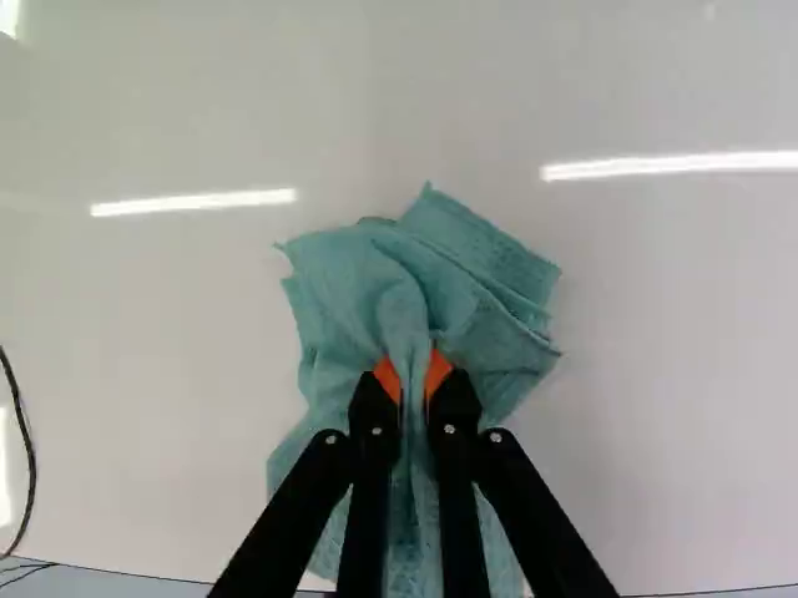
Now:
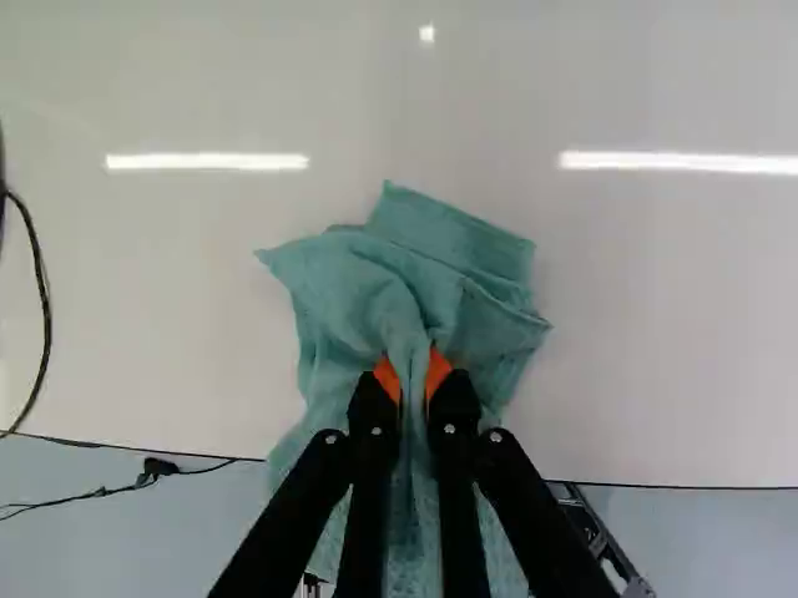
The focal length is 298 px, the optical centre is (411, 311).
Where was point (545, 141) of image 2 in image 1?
hidden
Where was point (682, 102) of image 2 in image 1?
[597, 234]
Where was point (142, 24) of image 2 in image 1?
[91, 177]
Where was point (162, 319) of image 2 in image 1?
[131, 456]
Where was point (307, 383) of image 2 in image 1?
moved
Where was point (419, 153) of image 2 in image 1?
hidden
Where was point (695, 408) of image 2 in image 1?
[634, 527]
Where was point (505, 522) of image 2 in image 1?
on the gripper
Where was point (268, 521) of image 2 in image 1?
on the gripper
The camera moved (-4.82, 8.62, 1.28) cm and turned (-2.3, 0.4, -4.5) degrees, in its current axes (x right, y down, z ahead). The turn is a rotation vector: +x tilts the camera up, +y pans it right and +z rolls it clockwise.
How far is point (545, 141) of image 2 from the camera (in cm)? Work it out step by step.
Match in image 1: hidden, so can't triangulate
Depth ~ 19.8 cm
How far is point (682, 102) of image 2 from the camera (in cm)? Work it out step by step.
Match in image 1: (597, 234)
Lens distortion: too large to triangulate
Depth ~ 18.8 cm
